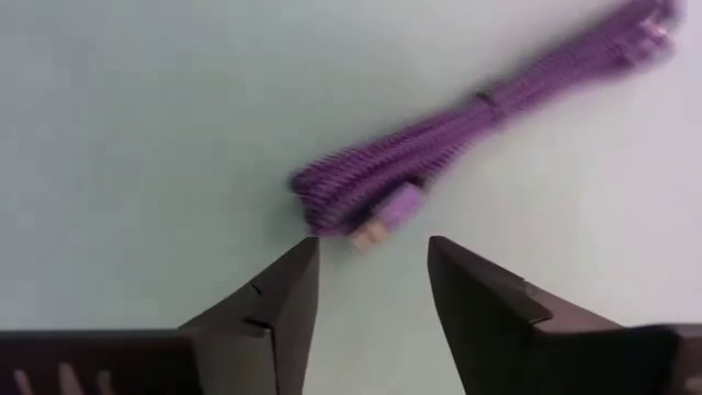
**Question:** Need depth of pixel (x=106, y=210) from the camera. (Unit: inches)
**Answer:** Somewhere near 4.4 in.

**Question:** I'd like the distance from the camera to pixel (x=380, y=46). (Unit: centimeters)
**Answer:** It's about 12.8 cm away.

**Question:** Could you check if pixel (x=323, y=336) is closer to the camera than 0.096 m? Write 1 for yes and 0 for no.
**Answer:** 0

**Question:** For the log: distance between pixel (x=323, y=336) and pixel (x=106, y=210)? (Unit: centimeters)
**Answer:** 8.3 cm or so.

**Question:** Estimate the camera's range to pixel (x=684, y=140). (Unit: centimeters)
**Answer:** About 15.9 cm from the camera.

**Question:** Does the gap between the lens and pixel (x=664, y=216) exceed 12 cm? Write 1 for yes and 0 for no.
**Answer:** 1

